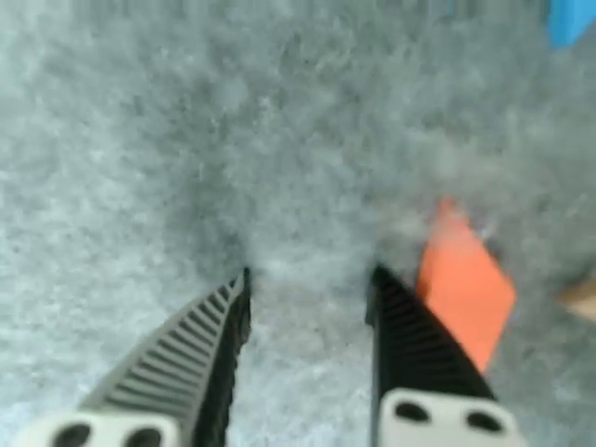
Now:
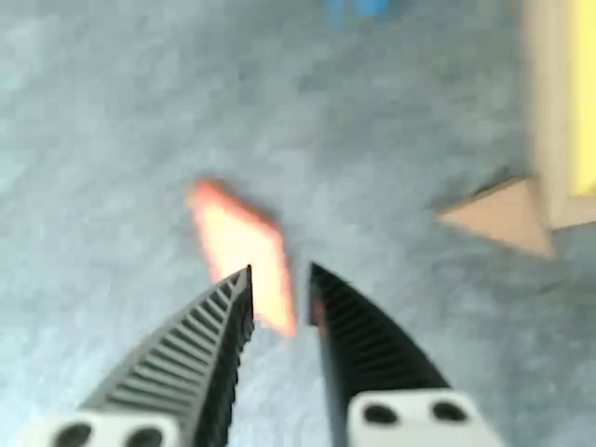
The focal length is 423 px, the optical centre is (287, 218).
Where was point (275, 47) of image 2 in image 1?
[376, 64]
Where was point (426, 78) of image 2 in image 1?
[574, 120]
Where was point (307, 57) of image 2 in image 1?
[420, 81]
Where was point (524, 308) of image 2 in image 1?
out of view
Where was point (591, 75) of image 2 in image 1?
out of view
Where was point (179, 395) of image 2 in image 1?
on the gripper
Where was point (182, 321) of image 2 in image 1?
on the gripper
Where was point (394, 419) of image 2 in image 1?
on the gripper
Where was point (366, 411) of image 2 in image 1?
on the gripper
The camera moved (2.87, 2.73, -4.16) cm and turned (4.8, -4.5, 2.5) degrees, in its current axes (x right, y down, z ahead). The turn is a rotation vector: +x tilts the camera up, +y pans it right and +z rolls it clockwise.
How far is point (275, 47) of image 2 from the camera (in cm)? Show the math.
In image 1: (376, 64)
Lens distortion: small
Without the rotation = (376, 64) rotated by (-4.8, 4.5, -2.5) degrees = (402, 96)
Parallax in x = 402 - 275 = 127 px
Pixels from centre = 402 - 287 = 115 px
Depth = (focal length * move right - pixels from centre * move ahead) / parallax = (423 * 2.87 - 115 * (-4.16)) / 127 = (1214.01 - (-478.4)) / 127 = 1692.41 / 127 = 13.3 cm
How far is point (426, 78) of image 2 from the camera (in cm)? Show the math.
In image 1: (574, 120)
Lens distortion: small
Without the rotation = (574, 120) rotated by (-4.8, 4.5, -2.5) degrees = (616, 139)
Parallax in x = 616 - 426 = 190 px
Pixels from centre = 616 - 287 = 329 px
Depth = (focal length * move right - pixels from centre * move ahead) / parallax = (423 * 2.87 - 329 * (-4.16)) / 190 = (1214.01 - (-1368.64)) / 190 = 2582.65 / 190 = 13.6 cm
